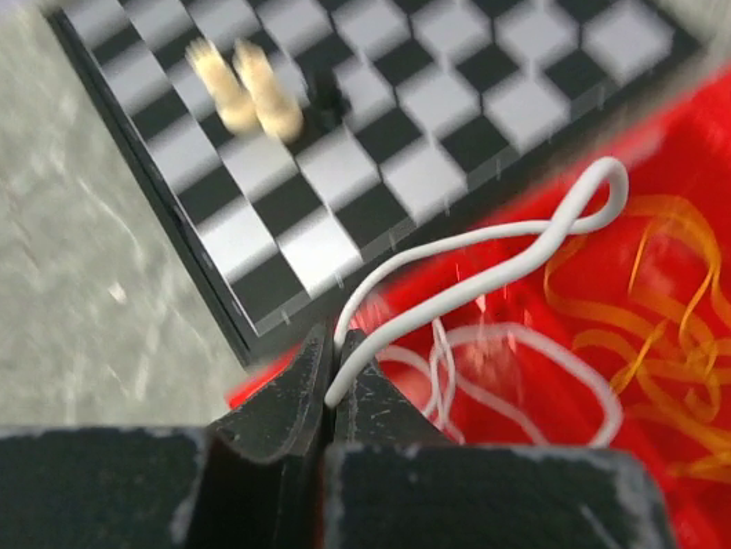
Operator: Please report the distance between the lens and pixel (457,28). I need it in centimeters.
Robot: 32.8 centimeters
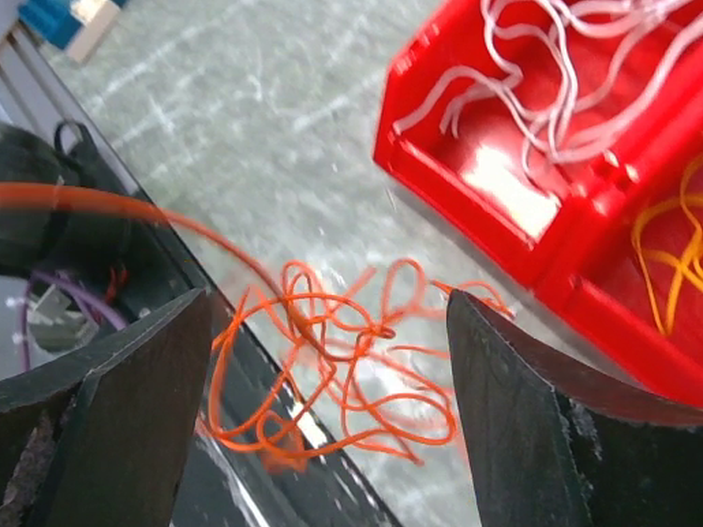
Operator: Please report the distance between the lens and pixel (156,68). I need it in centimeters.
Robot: 44.9 centimeters
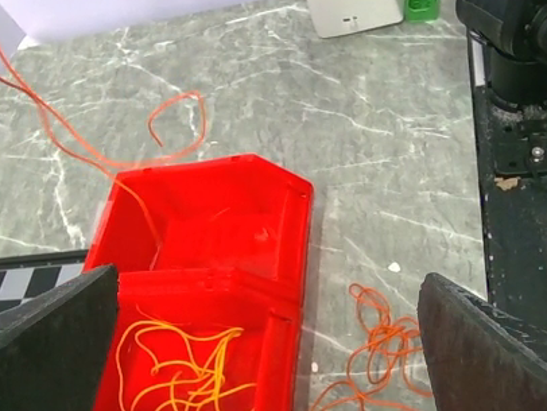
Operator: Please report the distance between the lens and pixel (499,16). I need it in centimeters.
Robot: 39.3 centimeters
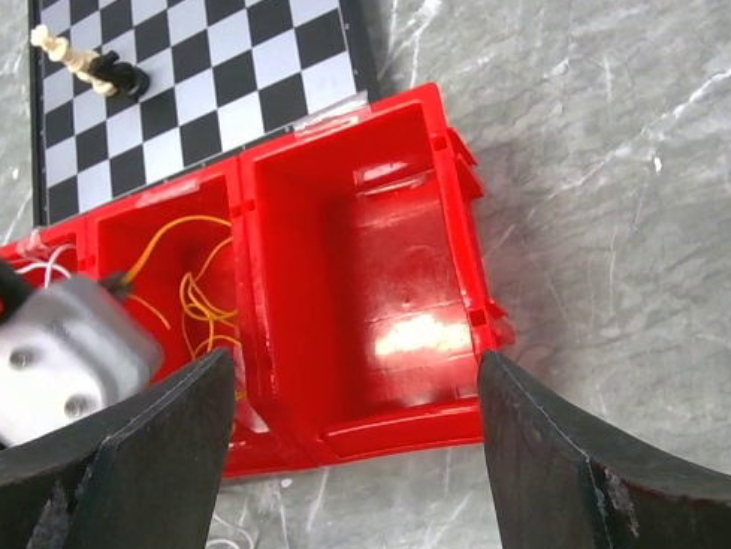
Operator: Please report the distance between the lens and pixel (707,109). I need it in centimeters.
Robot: 31.3 centimeters
